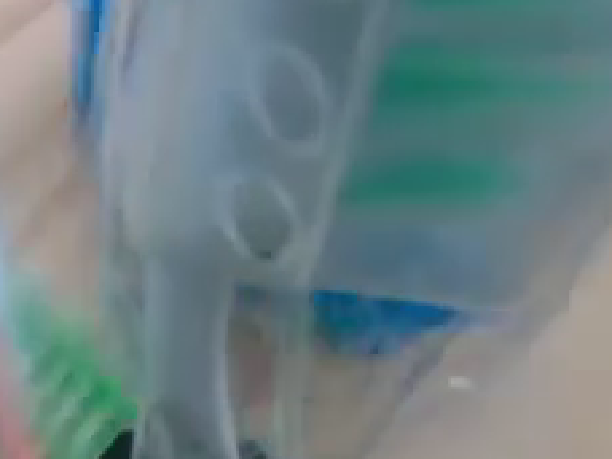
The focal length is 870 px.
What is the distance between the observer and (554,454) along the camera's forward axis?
30.2cm

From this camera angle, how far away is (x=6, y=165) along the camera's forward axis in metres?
0.266

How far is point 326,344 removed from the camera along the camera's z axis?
0.938ft

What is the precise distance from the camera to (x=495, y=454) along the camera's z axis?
29.0cm

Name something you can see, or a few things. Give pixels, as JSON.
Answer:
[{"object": "clear wrapper", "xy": [275, 135]}]

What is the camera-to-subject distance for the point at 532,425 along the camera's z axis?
1.002 ft

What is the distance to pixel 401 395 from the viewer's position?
11.30 inches

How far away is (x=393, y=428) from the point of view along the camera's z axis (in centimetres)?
27.8
